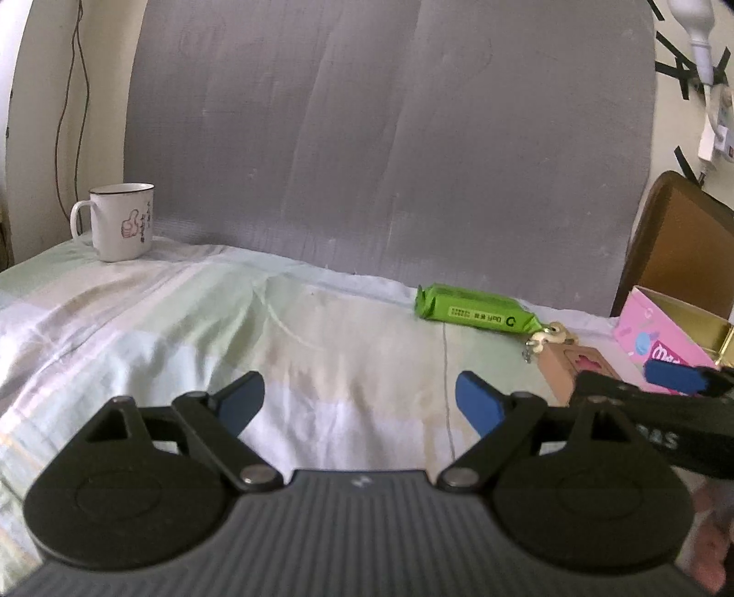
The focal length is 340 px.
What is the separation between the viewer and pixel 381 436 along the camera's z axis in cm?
17.8

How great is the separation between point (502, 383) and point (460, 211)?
22.6 cm

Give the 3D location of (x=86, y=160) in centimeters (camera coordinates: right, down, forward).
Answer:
(-46.1, -22.8, 40.4)

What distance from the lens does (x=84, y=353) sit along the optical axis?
0.176 m

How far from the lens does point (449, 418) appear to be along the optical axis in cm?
19.9

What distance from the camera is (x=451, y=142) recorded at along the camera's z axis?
36.0 cm

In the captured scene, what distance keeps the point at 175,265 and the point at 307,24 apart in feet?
1.070

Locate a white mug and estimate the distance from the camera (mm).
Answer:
(122,220), 313 mm

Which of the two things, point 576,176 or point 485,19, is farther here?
point 576,176

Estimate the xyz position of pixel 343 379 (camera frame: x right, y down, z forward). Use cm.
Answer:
(-1.0, 5.4, 21.8)

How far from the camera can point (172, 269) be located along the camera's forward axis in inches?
12.56

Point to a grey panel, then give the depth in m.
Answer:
[367,137], 0.371 m

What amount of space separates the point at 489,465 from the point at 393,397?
0.502 feet

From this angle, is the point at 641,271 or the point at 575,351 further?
the point at 641,271

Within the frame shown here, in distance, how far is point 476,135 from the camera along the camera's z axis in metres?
0.352

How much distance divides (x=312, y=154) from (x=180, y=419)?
368mm

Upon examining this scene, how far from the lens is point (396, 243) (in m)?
0.414

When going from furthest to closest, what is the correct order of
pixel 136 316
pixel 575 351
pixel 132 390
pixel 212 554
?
pixel 575 351 > pixel 136 316 > pixel 132 390 > pixel 212 554

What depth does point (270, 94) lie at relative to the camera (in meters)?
0.359
